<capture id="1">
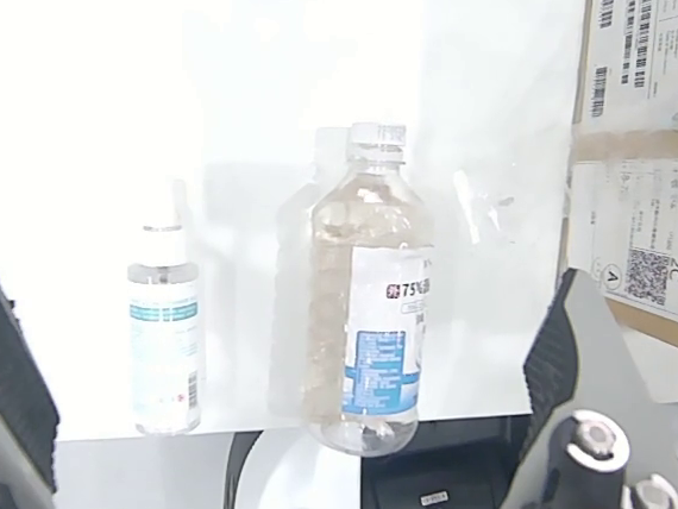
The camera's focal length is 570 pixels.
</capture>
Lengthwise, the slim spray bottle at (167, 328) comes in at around 0.116 metres.
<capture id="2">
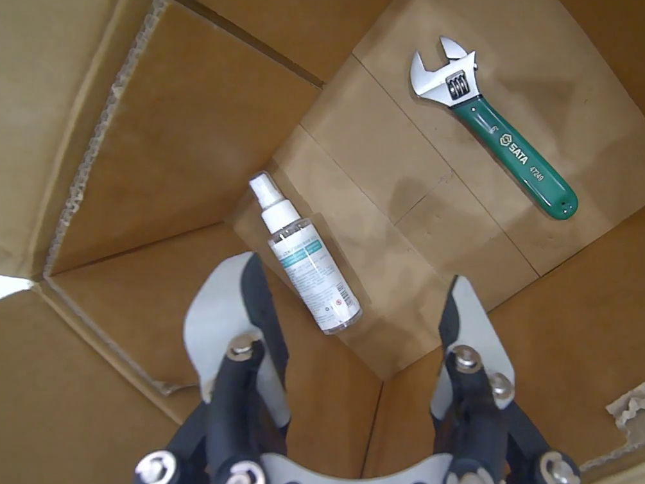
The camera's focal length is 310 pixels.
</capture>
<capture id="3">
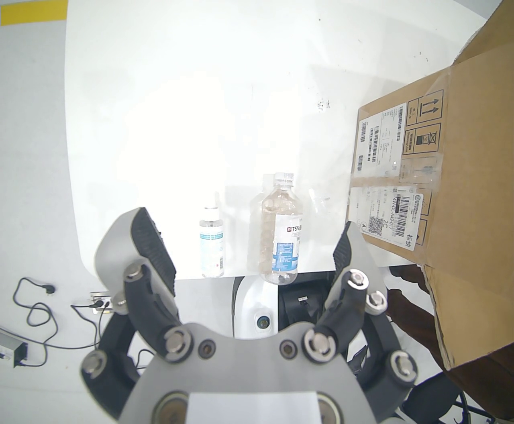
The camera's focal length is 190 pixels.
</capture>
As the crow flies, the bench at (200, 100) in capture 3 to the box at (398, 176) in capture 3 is 0.314 metres.
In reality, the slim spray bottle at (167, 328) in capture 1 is 0.038 metres wide.
